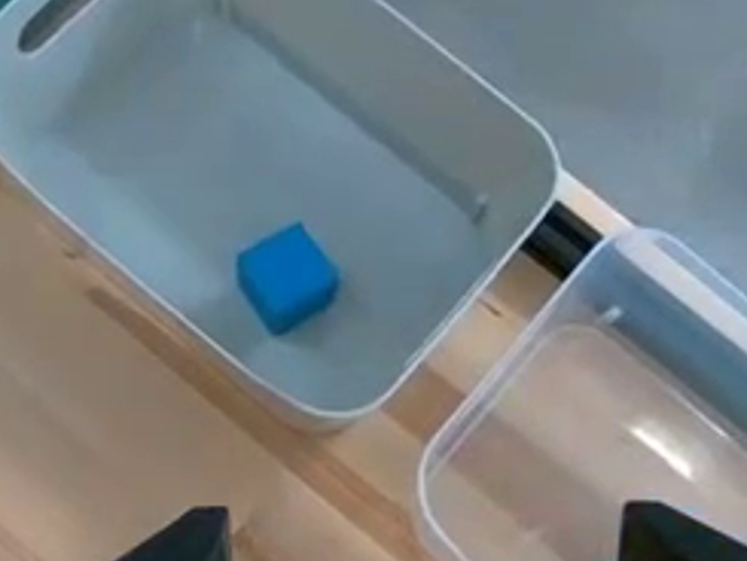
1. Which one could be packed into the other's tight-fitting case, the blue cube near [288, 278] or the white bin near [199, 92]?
The blue cube
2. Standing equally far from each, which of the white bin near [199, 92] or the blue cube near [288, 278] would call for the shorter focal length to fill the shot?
The white bin
